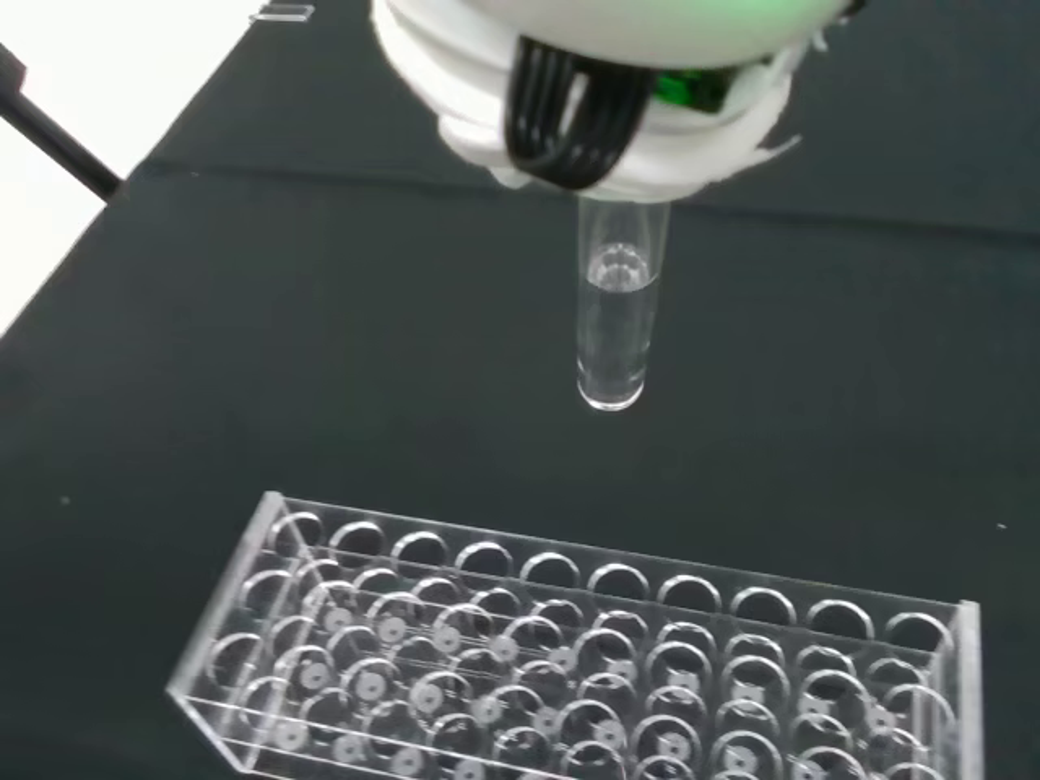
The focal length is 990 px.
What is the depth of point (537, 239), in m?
0.56
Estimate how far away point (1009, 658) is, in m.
0.38
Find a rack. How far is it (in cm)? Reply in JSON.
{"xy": [585, 652], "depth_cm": 39.1}
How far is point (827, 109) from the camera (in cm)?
61.5
